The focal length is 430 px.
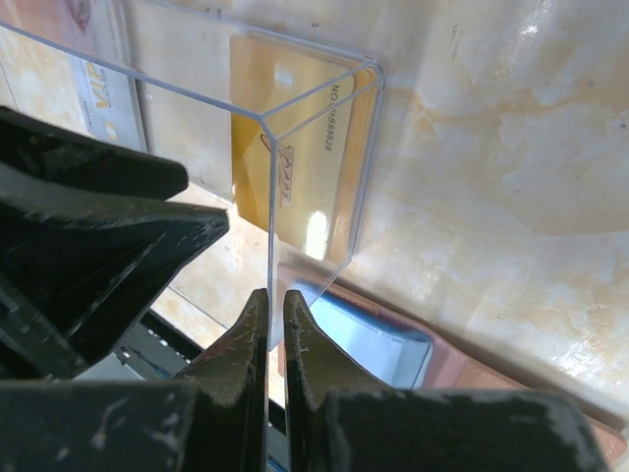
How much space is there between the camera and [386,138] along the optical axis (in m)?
0.156

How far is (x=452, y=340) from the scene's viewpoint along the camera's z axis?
0.187m

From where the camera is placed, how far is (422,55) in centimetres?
13.4

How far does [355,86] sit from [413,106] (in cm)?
2.1

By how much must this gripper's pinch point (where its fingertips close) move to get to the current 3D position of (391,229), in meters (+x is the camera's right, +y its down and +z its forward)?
(0.043, -0.024, 0.027)

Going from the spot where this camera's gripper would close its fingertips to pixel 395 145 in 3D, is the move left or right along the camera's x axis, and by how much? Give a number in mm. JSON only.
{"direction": "right", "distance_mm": 41}

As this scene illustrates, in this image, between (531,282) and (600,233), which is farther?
(531,282)

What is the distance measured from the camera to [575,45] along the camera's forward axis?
11.1 cm

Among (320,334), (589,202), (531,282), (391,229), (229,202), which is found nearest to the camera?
(320,334)

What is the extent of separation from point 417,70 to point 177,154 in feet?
0.481

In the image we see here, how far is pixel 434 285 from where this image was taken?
178mm

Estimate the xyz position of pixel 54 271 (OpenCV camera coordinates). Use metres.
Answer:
(-0.079, 0.011, 0.124)

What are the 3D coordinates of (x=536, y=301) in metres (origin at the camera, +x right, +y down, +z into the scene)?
(0.079, 0.023, 0.155)

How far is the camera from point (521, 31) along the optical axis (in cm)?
11.6

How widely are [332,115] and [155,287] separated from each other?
0.306ft

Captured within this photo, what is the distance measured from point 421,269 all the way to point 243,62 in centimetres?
11.2

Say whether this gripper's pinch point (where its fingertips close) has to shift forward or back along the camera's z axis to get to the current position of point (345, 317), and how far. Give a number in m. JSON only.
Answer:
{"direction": "forward", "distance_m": 0.056}

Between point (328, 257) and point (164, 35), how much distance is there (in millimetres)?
128

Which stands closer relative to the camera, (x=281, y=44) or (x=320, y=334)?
(x=320, y=334)

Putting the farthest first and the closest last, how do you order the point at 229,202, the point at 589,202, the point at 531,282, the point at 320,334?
1. the point at 229,202
2. the point at 531,282
3. the point at 589,202
4. the point at 320,334

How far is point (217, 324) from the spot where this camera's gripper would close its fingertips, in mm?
183

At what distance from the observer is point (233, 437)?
0.048m

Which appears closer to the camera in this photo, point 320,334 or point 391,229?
point 320,334

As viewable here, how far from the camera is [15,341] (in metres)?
0.112

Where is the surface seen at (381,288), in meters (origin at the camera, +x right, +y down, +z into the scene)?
(0.031, 0.024, 0.196)

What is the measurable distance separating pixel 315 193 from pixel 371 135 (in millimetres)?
33

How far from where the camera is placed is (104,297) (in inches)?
5.48
